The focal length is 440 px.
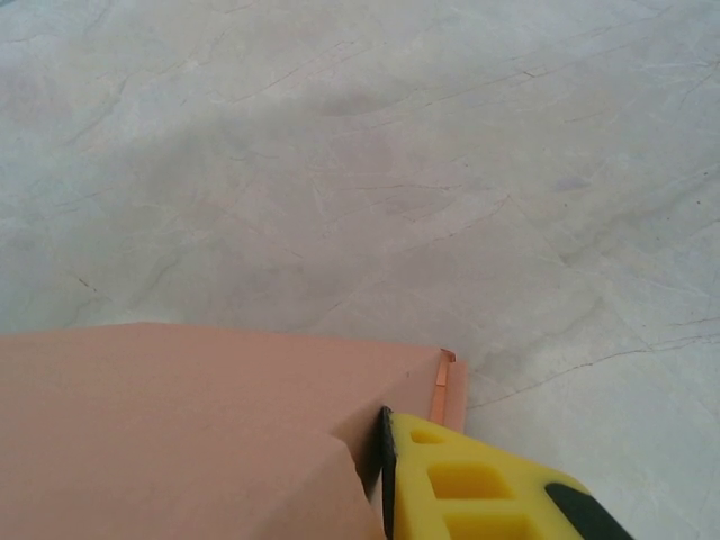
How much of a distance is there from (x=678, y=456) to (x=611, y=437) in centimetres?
2.2

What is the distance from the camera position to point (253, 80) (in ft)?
0.868

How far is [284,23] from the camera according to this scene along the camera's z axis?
267 millimetres

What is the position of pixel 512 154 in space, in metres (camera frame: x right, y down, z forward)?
(0.074, -0.055, 0.206)

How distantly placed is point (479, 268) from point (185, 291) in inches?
6.21

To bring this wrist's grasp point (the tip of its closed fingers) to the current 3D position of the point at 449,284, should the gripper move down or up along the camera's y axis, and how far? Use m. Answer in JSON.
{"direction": "up", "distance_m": 0.029}

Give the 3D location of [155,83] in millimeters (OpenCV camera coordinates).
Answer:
(-131, -124, 289)

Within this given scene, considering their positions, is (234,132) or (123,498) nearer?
(123,498)

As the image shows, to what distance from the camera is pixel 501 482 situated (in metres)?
0.065

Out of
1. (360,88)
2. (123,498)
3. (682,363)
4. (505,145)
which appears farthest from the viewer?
(360,88)

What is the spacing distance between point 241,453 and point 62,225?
0.282 metres

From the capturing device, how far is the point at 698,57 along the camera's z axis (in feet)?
0.627

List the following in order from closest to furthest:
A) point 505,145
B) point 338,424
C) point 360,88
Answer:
point 338,424
point 505,145
point 360,88

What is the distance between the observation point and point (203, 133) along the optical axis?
0.267 m

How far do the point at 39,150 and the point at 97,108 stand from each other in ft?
0.175

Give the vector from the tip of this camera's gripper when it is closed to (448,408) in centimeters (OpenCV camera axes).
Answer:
(3.7, 2.1, 8.8)

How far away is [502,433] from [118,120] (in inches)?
11.67

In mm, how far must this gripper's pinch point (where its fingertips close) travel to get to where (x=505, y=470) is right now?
35

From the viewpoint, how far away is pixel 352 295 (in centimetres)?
21.5

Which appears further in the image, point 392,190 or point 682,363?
point 392,190

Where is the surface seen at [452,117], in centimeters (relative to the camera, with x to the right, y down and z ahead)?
(4.9, -7.7, 22.0)

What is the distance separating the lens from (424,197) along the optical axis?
8.45 inches

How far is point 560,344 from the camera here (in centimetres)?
18.2

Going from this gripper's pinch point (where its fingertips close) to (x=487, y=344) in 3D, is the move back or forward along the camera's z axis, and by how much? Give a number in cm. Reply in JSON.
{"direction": "forward", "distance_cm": 9.8}

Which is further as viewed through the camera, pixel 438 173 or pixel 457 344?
pixel 438 173

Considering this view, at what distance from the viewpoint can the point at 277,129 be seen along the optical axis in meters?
0.251

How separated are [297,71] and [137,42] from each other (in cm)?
13.4
